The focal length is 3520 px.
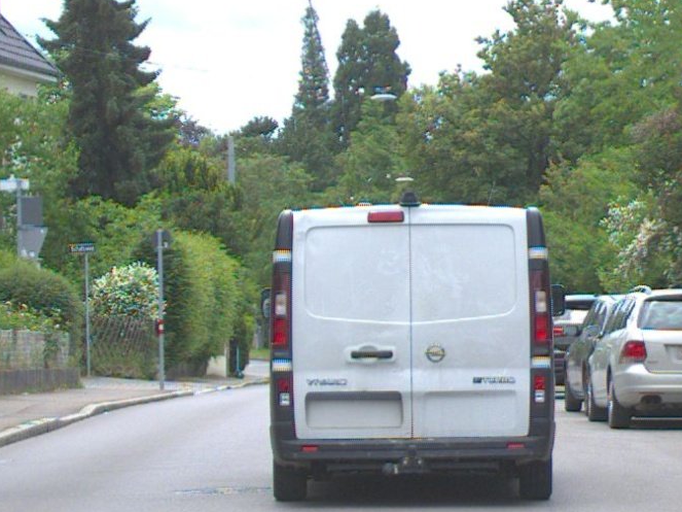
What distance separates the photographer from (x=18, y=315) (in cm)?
5418

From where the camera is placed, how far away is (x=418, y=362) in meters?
21.9

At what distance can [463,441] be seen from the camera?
21.9m

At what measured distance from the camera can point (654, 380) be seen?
3613 centimetres

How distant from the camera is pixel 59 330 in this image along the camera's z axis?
59.6m

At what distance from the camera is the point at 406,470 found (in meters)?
21.9
